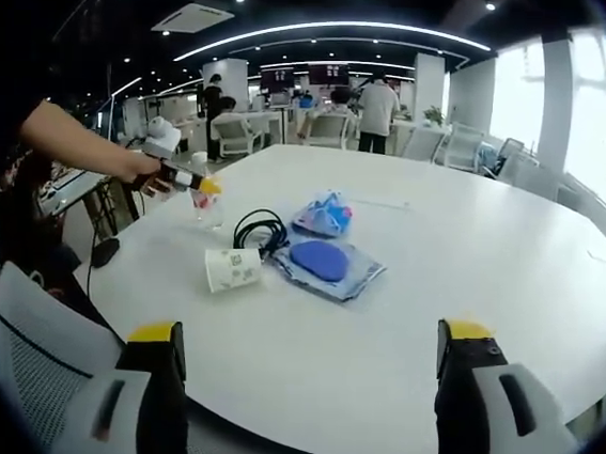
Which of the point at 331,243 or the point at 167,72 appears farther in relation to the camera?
the point at 167,72

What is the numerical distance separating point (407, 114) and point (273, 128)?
11.756ft

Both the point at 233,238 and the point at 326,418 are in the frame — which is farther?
the point at 233,238

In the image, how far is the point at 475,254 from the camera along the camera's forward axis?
39.0 centimetres

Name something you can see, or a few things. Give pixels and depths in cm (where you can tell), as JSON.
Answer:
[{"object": "coiled black cable", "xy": [262, 232]}, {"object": "paper cup", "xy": [232, 268], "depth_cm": 31.7}, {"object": "clear wrapper", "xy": [360, 270]}, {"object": "blue packet", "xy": [324, 215], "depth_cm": 43.3}, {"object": "white table", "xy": [476, 264], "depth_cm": 36.5}]

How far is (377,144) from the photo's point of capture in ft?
8.826

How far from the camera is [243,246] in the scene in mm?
429

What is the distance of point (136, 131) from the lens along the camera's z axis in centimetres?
442.8

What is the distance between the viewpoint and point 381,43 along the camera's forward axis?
3.883 metres

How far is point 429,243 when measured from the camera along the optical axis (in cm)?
43.6

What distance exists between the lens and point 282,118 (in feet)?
12.101

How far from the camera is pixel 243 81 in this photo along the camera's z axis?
5012 millimetres

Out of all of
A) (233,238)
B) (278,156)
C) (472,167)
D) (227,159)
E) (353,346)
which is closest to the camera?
(353,346)

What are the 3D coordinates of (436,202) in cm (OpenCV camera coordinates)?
(41.1, -7.6, 60.8)

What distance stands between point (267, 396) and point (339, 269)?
22.8cm

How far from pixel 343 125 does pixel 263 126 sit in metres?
1.809

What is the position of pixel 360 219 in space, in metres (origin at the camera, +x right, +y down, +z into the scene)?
(0.137, -0.018, 0.525)

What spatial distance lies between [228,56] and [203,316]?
663.5cm
